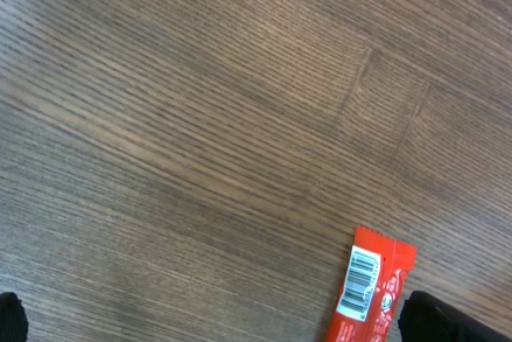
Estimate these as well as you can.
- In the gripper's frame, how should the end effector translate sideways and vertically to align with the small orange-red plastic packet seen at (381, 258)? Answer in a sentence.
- The sideways and vertical offset from the gripper's axis to the small orange-red plastic packet seen at (381, 258) is 81 millimeters right and 43 millimeters down.
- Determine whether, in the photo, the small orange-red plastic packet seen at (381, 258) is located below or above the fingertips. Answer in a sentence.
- The small orange-red plastic packet seen at (381, 258) appears above the fingertips in the photo.
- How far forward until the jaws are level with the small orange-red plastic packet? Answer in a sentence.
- Moving straight along its axis, the tool tip reaches the level of the small orange-red plastic packet after 77 millimeters.
